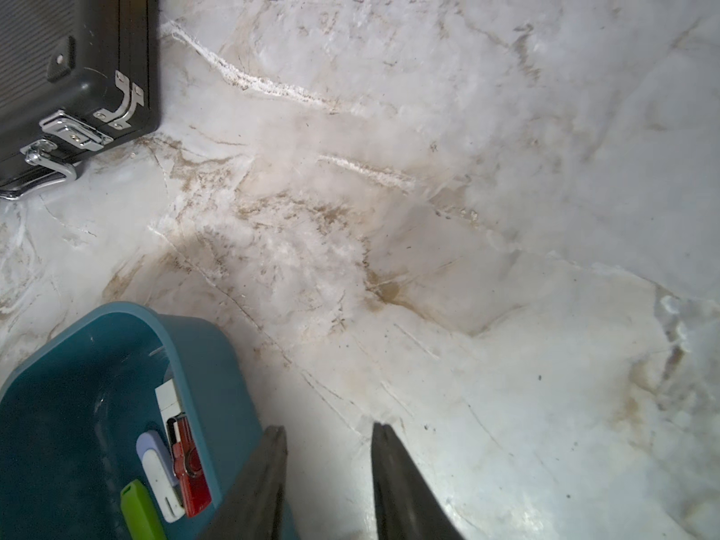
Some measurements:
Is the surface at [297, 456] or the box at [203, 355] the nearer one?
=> box at [203, 355]
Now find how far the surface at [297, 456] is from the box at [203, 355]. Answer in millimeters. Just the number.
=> 86
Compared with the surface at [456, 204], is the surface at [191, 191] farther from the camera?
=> yes
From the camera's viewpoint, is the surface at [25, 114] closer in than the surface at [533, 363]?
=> no
